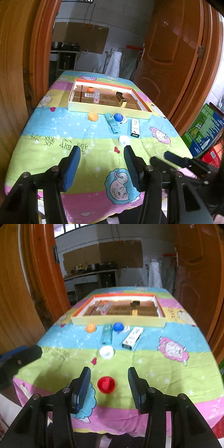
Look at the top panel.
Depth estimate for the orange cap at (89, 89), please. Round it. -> 46 cm.
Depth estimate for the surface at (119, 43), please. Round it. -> 204 cm.
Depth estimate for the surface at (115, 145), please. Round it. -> 25 cm.
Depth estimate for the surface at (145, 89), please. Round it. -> 113 cm.
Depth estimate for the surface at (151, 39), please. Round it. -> 99 cm.
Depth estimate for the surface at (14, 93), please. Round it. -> 16 cm.
